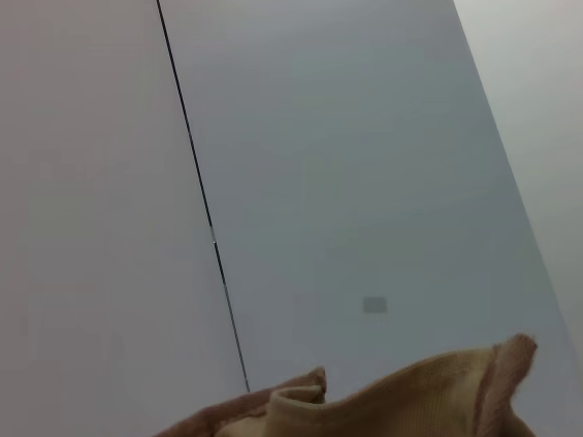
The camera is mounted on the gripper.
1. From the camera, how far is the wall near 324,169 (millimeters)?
791 mm
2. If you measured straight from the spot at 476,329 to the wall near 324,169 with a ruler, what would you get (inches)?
10.3 in
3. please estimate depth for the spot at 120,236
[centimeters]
68.0 cm
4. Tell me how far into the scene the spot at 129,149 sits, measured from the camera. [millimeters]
741 mm
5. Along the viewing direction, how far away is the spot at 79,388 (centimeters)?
57.1 cm
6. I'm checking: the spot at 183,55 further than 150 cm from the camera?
no
